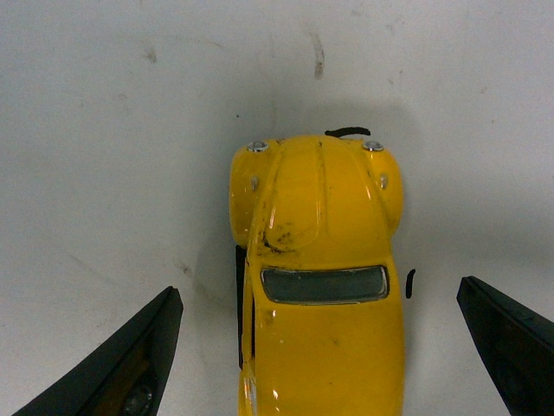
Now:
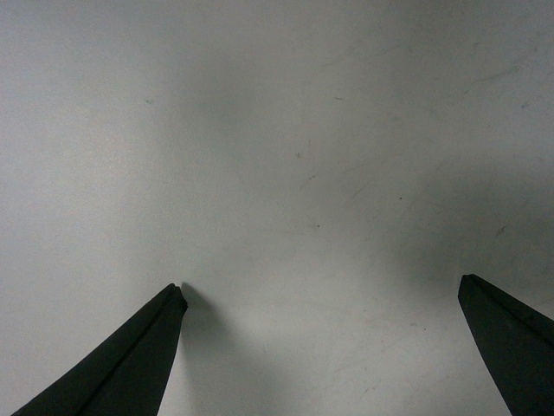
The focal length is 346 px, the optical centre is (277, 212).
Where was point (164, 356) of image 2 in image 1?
on the gripper
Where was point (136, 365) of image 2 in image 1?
on the gripper
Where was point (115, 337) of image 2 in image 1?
on the gripper
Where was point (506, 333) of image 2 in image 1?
on the gripper
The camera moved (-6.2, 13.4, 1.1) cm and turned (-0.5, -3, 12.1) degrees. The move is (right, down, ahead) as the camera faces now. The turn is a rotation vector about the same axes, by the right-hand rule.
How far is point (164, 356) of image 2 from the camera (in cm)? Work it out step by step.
In image 1: it moves with the camera, so can't triangulate
Depth ≈ 8.6 cm
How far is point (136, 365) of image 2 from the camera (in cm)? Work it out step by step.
In image 1: it moves with the camera, so can't triangulate
Depth ≈ 7.6 cm
